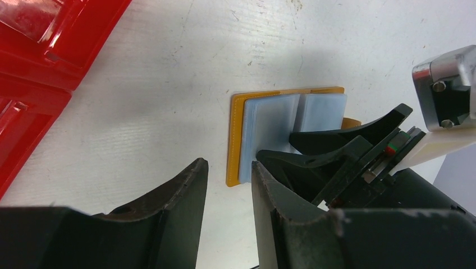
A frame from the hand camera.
Is the red tray near <55, 31> at a distance of less than 0.08m from the tips of the gripper fingers? (yes/no)
Answer: No
